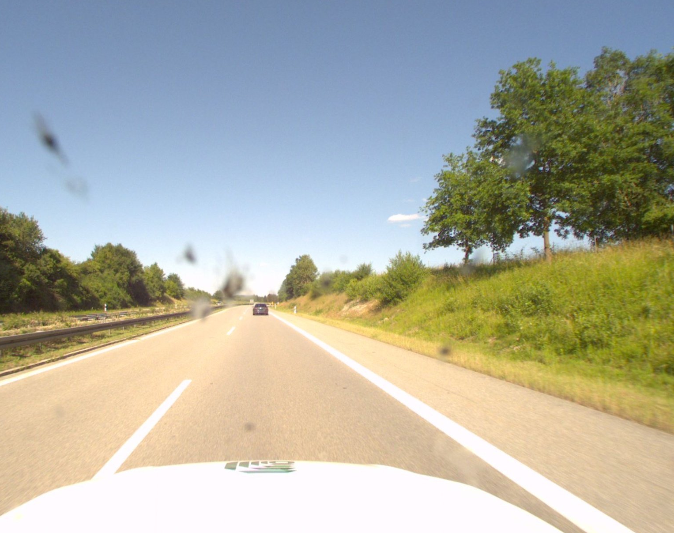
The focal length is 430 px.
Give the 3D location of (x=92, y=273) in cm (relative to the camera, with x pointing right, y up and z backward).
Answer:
(-3944, -88, -6251)

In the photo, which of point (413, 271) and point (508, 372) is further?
point (413, 271)

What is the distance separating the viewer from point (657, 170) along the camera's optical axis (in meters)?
28.8

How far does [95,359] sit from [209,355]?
3.12 metres

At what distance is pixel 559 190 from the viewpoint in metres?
25.3

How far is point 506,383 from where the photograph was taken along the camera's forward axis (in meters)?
8.21

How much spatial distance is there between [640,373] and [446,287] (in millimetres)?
18526

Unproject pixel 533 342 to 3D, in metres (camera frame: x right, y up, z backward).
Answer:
(6.07, -2.50, -15.17)

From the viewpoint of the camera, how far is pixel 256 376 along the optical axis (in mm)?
8420

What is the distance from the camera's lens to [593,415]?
237 inches

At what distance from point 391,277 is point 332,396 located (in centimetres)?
2760

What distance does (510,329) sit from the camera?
56.5 feet

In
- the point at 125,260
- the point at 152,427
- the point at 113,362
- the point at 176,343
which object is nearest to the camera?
the point at 152,427

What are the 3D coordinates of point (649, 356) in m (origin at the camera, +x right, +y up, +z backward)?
(6.84, -2.06, -11.15)

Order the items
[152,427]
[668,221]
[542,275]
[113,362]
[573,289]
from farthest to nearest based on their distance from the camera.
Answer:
[668,221]
[542,275]
[573,289]
[113,362]
[152,427]

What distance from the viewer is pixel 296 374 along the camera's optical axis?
28.8 feet

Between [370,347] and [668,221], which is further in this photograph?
[668,221]

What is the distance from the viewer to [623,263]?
16.1 meters

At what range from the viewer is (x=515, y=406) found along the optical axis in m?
6.43

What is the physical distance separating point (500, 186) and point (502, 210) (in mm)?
2387

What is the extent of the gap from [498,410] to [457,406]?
1.61ft

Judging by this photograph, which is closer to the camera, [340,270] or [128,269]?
[128,269]

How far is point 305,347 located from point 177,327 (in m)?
14.0
